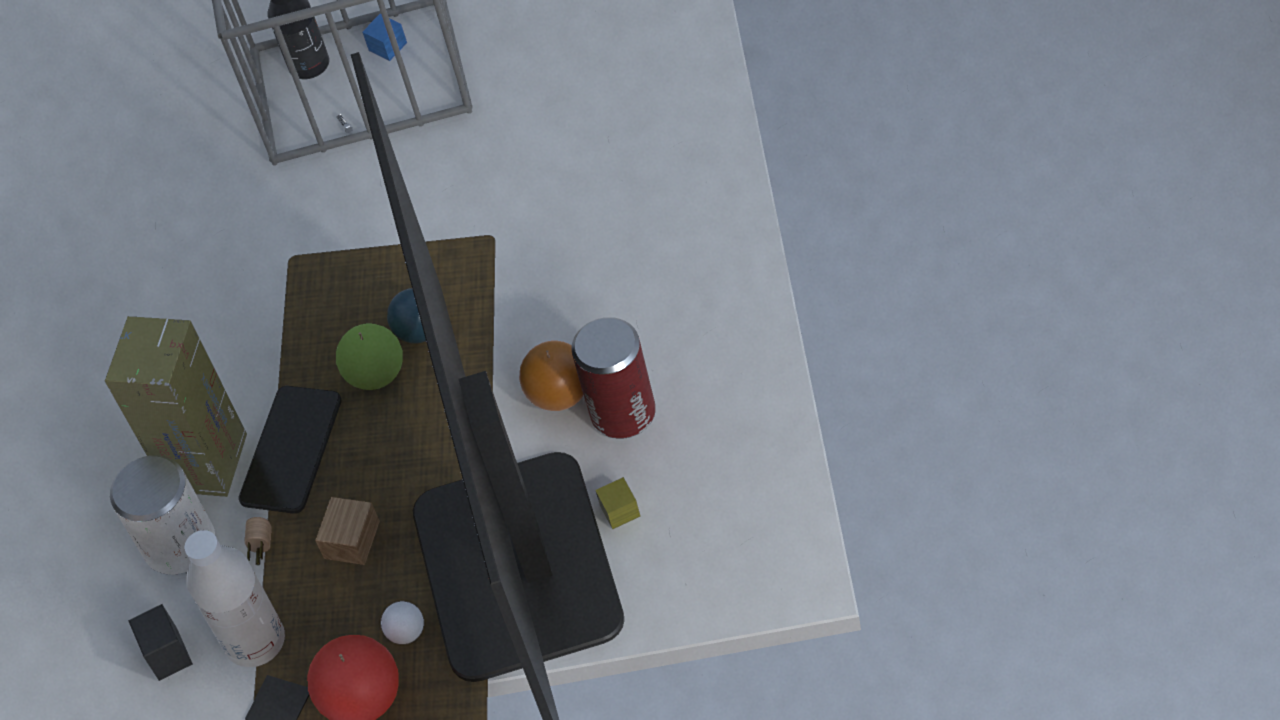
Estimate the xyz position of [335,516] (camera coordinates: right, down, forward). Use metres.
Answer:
(-0.295, 0.151, 2.375)

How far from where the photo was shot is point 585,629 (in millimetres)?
2295

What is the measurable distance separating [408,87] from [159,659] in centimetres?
69.4

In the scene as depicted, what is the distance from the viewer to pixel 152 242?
2656 mm

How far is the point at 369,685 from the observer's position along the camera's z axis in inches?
87.80

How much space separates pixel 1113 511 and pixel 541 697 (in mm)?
1495

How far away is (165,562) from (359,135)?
558 millimetres

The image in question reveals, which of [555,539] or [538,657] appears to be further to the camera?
[555,539]

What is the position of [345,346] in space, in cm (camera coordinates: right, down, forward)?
(-29.6, -1.4, 246.4)

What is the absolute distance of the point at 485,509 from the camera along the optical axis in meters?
1.942

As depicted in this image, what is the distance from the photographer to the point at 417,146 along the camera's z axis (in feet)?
8.796

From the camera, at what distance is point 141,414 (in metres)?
2.343

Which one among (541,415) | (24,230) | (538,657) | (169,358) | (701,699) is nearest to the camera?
(538,657)

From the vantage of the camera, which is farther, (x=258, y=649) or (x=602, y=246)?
(x=602, y=246)

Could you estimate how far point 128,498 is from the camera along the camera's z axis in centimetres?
233.2

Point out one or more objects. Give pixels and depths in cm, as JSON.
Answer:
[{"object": "bottle", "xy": [232, 601], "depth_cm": 223.9}, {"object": "block", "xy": [160, 642], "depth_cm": 230.6}]

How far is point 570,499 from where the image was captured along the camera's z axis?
2.380 meters

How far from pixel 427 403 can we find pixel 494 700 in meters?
0.885
